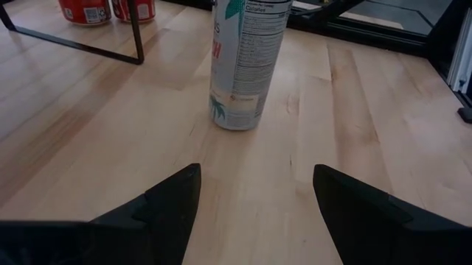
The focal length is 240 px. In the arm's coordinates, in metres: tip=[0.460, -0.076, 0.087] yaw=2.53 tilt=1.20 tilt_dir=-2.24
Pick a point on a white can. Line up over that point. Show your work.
White can: pixel (249, 25)
Going straight down, the gripper lands at: (234, 252)
Error right in the picture ≈ -0.007 m, ignoring height (the point only appears right of the landing spot because of the viewpoint)
Error up in the picture ≈ 0.109 m
Picture right, in the arm's axes = (cos(yaw), sin(yaw)) = (cos(2.53), sin(2.53)) = (-0.819, 0.574)
Picture up, in the arm's axes = (-sin(yaw), cos(yaw)) = (-0.574, -0.819)
Move = error right * picture right + error up * picture up = -0.007 * (-0.819, 0.574) + 0.109 * (-0.574, -0.819) = (-0.057, -0.093) m
Target = tip + move = (0.460, -0.076) + (-0.057, -0.093) = (0.403, -0.169) m
Distance to move = sqrt((-0.057)^2 + (-0.093)^2) = 0.109 m
Already lined up (within 0.02 m)? 0.109 >= 0.02, so no
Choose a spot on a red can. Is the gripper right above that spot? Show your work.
Red can: pixel (85, 12)
Going straight down, the gripper lands at: (234, 252)
Error right in the picture ≈ -0.224 m
Error up in the picture ≈ 0.298 m
Picture right, in the arm's axes = (cos(yaw), sin(yaw)) = (cos(2.53), sin(2.53)) = (-0.819, 0.574)
Picture up, in the arm's axes = (-sin(yaw), cos(yaw)) = (-0.574, -0.819)
Move = error right * picture right + error up * picture up = -0.224 * (-0.819, 0.574) + 0.298 * (-0.574, -0.819) = (0.012, -0.373) m
Target = tip + move = (0.460, -0.076) + (0.012, -0.373) = (0.472, -0.449) m
Distance to move = sqrt(0.012^2 + (-0.373)^2) = 0.373 m
Lined up (within 0.02 m)? 0.373 >= 0.02, so no
